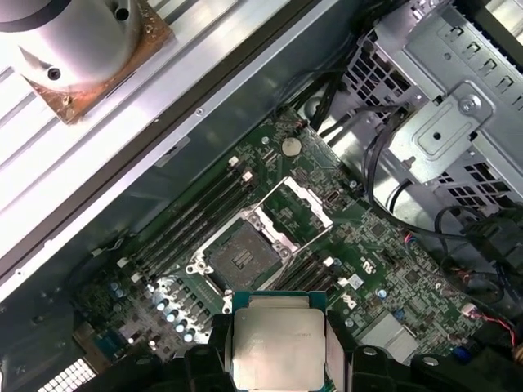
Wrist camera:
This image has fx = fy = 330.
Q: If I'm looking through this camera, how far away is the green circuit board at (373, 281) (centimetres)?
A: 32.8
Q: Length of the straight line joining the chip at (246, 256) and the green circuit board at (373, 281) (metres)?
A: 0.131
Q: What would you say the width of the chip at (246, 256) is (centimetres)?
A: 5.7
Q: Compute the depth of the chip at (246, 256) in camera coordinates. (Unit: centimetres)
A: 32.8
